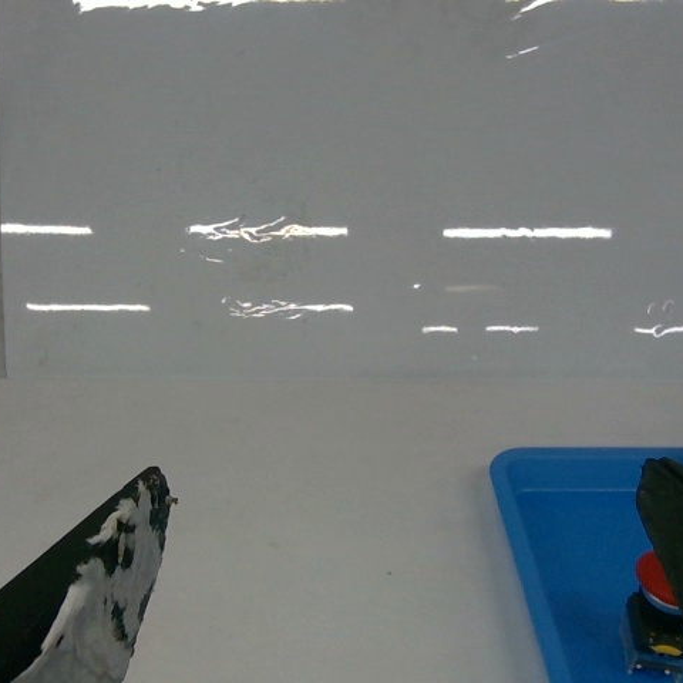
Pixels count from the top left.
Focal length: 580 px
In the plane perpendicular to the gripper's axis, the tool must move to align with the shallow blue tray by 0.165m right and 0.279m down.
The range from the camera to the shallow blue tray is 0.483m.
